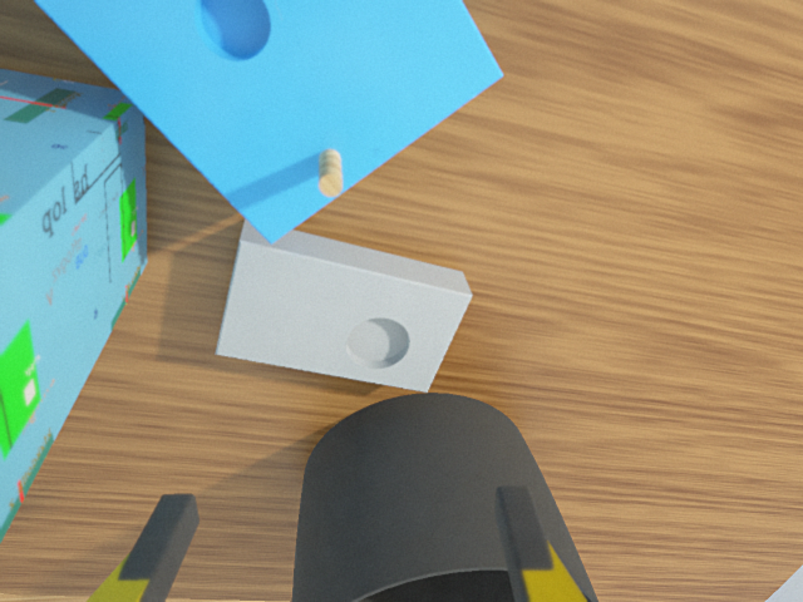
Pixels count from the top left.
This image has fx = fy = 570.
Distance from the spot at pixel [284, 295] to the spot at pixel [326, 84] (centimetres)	6
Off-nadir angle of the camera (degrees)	34
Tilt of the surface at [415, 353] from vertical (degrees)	89
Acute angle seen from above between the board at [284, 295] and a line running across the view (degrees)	19
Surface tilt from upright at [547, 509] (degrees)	2
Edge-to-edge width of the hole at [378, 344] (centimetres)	2
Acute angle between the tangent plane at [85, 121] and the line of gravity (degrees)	0
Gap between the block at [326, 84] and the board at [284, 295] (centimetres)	1
